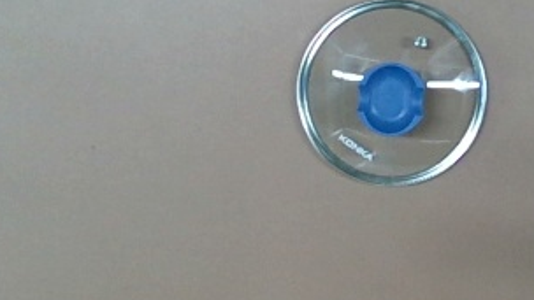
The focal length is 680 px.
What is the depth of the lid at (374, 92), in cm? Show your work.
Actual size: about 17.3 cm
Edges: (297, 92), (485, 92)
Apparent size = 485 - 297 = 188 px
Depth = focal length * actual size / apparent size = 680 * 17.3 / 188 = 62.6 cm
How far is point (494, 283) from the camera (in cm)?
65.5
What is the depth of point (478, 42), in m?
0.62
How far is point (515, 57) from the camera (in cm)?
62.3
